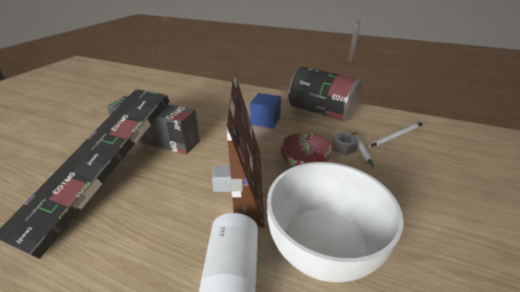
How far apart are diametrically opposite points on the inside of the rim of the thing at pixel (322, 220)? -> 0.11 metres
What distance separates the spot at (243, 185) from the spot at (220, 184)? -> 0.08 metres
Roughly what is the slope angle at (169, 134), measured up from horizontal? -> 90°
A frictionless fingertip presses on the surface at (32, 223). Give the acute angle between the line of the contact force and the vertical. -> 16°
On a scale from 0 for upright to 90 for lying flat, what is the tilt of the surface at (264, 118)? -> 0°
